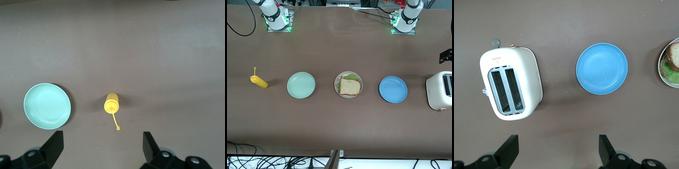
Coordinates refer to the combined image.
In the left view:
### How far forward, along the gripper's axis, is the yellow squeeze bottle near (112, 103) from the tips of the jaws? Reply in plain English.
Looking down the gripper's axis, the fingertips are behind the yellow squeeze bottle near (112, 103) by 262 mm.

